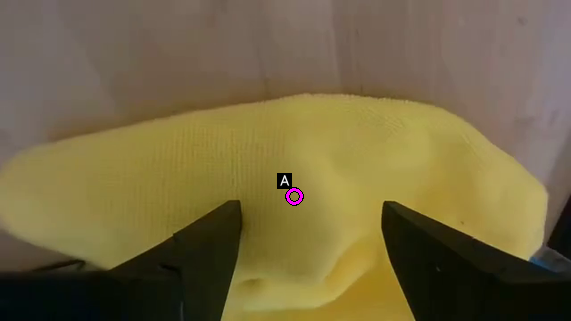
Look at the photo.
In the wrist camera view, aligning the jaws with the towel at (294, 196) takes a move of 8 mm left and 2 mm up.
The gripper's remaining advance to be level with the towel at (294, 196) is 8 mm.
